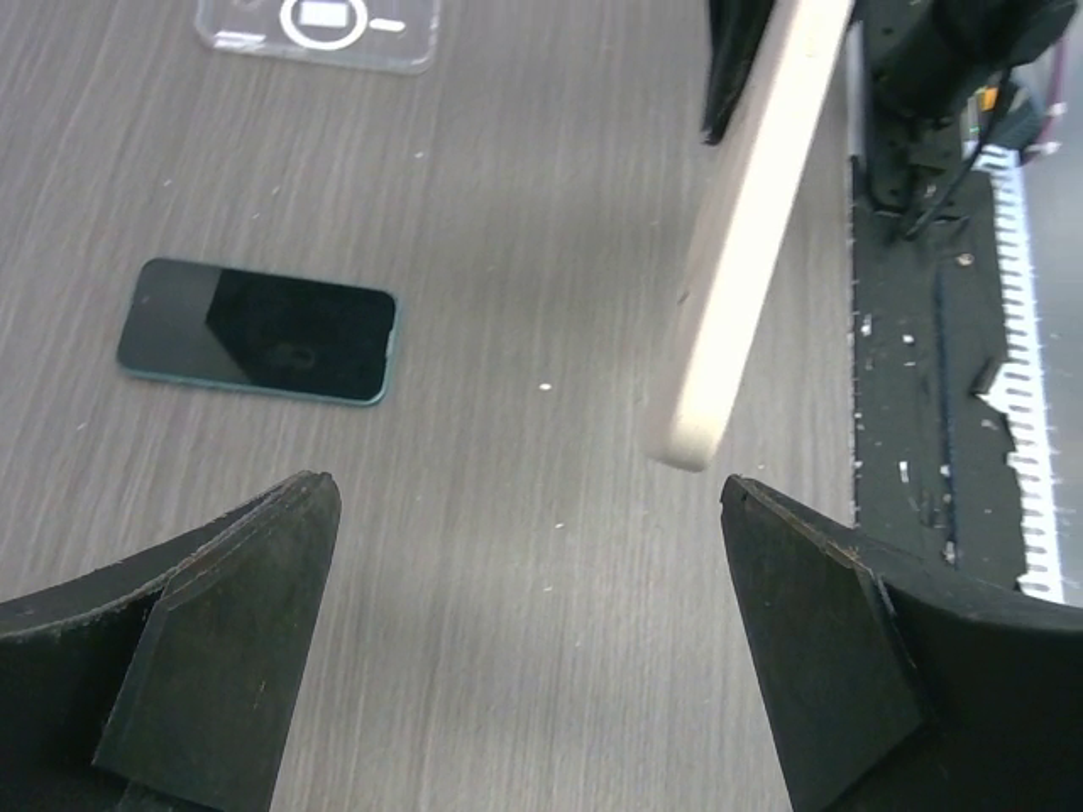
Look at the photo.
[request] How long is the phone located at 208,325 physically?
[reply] 5.7 inches
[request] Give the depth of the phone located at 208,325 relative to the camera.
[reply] 14.5 inches
